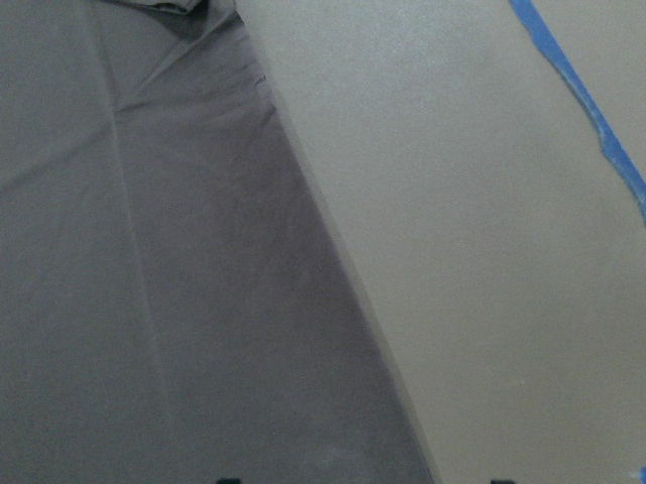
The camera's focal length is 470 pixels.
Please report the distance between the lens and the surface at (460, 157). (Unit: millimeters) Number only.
249
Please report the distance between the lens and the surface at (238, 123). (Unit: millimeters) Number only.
288
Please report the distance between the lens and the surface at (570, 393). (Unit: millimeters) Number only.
217
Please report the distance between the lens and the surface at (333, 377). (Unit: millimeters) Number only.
248
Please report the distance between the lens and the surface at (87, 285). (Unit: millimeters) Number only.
298
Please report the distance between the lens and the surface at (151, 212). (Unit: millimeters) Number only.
294
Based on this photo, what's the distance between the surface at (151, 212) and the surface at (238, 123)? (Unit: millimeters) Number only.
78
